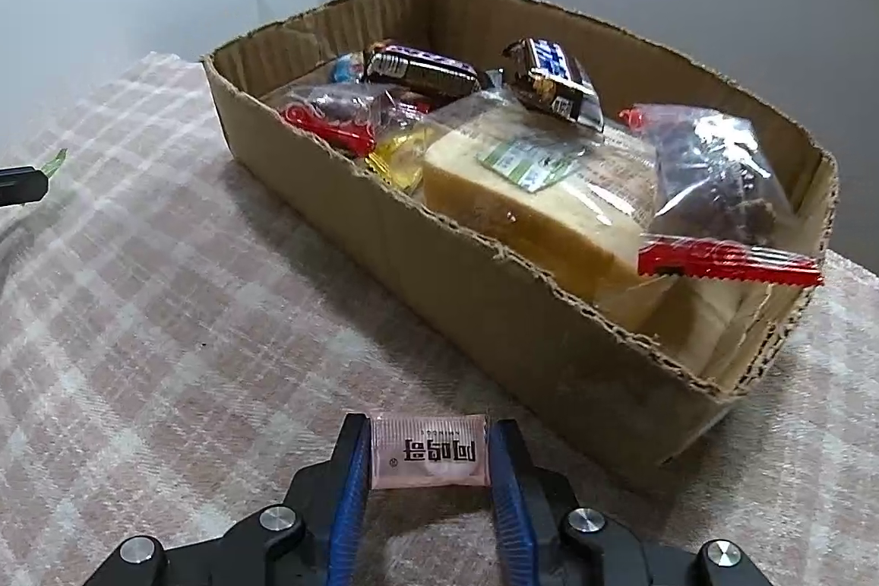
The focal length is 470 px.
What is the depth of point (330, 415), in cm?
15.0
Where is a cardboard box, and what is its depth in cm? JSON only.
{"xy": [499, 289], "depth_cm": 10.9}
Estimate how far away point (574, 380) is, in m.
0.11
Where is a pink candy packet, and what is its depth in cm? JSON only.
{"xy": [428, 460], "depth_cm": 12.7}
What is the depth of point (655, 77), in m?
0.20
